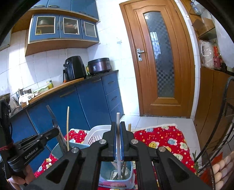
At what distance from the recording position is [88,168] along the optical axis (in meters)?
0.048

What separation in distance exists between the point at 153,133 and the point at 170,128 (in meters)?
0.082

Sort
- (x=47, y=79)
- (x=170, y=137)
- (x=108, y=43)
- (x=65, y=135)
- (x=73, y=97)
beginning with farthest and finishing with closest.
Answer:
1. (x=108, y=43)
2. (x=47, y=79)
3. (x=73, y=97)
4. (x=65, y=135)
5. (x=170, y=137)

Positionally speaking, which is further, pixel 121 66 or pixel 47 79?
pixel 121 66

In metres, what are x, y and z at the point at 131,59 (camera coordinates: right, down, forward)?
(0.202, -0.589, 1.167)

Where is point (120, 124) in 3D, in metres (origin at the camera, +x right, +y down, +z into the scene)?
(0.004, 0.031, 0.117)

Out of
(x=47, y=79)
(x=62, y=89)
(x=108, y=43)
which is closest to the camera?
(x=62, y=89)

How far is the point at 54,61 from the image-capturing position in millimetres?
880

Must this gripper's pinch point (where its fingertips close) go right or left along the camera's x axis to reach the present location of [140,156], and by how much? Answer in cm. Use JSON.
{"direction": "right", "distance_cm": 1.7}

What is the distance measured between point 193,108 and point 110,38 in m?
1.647

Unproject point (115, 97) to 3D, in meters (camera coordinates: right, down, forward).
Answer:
(-0.026, -0.051, 1.334)

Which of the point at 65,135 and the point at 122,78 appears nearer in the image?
the point at 65,135

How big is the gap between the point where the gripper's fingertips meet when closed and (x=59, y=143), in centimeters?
18.6

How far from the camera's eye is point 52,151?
15.8 cm

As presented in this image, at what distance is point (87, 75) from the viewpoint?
1210 millimetres

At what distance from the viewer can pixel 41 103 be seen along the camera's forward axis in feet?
1.448

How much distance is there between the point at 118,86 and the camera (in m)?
1.406

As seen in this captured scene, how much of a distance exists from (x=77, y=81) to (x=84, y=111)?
0.970 ft

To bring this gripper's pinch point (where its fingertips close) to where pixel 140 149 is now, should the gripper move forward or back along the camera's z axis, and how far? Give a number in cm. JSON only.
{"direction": "back", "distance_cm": 6.2}

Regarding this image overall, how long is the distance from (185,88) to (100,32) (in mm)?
1567

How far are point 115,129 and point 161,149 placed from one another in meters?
0.059

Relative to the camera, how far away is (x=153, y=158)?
0.204ft

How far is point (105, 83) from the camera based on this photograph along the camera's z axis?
3.604 feet

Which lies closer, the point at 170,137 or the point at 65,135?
the point at 170,137

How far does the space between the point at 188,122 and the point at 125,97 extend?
3.622ft

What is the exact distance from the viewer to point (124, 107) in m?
1.564

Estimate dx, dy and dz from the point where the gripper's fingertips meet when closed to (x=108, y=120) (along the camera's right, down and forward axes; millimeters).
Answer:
(-120, 211, 1055)
